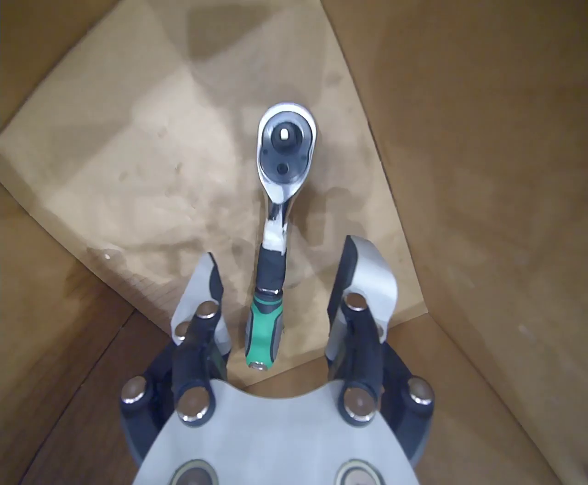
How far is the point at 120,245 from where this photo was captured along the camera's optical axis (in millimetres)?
156

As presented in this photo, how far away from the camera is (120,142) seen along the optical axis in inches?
4.84

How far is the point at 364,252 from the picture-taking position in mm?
97

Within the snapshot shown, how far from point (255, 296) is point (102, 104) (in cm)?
14.9

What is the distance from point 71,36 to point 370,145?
0.164 meters

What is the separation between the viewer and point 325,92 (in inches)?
4.56

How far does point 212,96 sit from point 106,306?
0.550ft

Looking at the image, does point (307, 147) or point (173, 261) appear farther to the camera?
point (173, 261)

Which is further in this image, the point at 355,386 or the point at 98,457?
the point at 98,457

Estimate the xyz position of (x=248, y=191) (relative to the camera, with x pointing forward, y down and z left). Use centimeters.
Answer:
(14.2, -3.5, 2.5)

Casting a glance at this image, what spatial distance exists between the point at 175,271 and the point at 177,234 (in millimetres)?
32

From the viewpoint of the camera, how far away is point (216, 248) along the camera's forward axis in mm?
161

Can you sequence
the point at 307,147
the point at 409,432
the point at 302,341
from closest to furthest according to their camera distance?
1. the point at 409,432
2. the point at 307,147
3. the point at 302,341

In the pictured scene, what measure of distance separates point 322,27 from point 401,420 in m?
0.168

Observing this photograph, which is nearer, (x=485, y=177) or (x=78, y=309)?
(x=485, y=177)

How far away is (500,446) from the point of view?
0.115 meters

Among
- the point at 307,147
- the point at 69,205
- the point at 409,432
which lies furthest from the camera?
the point at 69,205

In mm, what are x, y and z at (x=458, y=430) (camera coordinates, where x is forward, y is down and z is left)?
(133, 117, -111)

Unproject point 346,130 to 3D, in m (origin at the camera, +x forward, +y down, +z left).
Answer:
(0.126, -0.069, -0.035)

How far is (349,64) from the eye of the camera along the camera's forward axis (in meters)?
0.105

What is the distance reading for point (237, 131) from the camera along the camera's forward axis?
0.124m

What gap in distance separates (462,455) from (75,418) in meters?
0.232

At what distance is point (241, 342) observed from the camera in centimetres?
21.2
